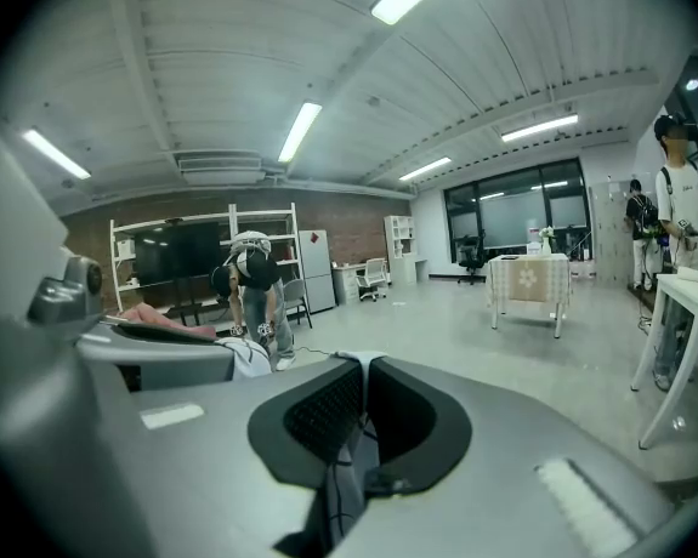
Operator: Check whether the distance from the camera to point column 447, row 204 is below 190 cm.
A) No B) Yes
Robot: A
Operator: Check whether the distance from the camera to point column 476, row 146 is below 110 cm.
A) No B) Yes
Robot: A
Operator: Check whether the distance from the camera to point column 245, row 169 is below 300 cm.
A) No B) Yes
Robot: B
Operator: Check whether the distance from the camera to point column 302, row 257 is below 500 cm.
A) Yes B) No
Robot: A
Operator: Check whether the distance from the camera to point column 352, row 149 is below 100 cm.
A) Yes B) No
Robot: B
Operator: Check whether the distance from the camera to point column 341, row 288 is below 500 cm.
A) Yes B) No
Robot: A
